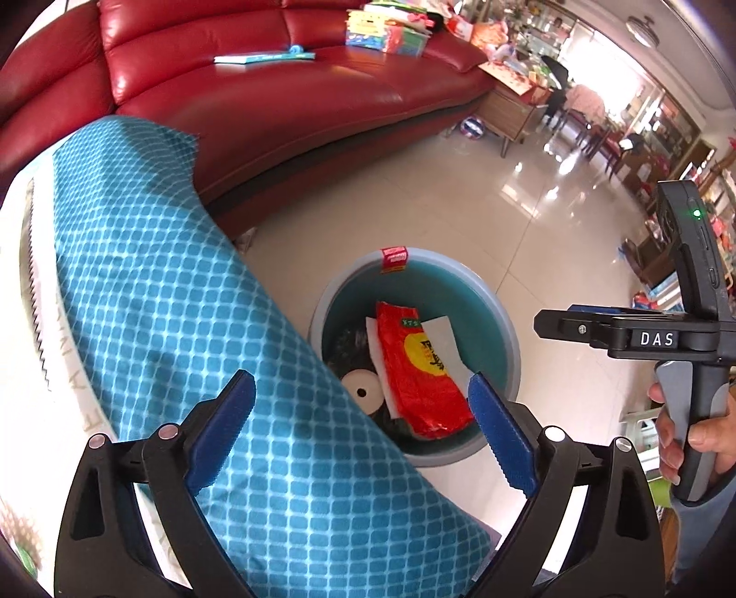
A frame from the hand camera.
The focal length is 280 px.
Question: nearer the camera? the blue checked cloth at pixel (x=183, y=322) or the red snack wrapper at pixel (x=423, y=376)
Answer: the blue checked cloth

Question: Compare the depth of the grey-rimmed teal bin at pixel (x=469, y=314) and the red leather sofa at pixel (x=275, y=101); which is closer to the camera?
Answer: The closer one is the grey-rimmed teal bin.

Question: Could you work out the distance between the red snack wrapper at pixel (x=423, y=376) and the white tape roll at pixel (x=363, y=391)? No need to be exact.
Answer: 0.07 m

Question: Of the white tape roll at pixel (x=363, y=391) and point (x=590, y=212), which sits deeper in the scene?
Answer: That would be point (x=590, y=212).

